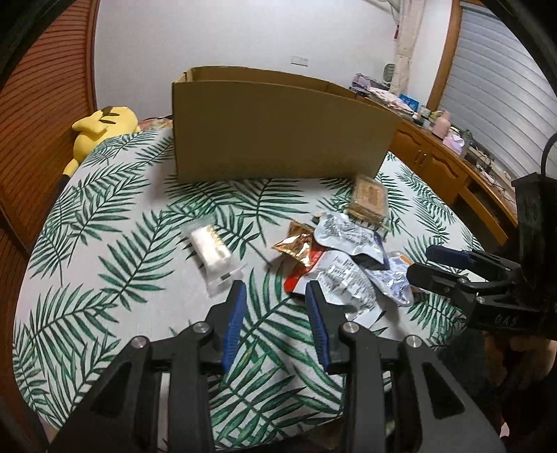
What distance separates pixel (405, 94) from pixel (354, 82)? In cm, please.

~55.5 cm

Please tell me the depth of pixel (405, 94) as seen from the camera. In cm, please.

~150.3 cm

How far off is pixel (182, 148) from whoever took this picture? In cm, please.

~20.2 cm

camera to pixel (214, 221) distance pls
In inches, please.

~7.7 in

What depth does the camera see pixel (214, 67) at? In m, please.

~0.307 m

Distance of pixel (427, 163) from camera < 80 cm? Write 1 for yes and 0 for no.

0

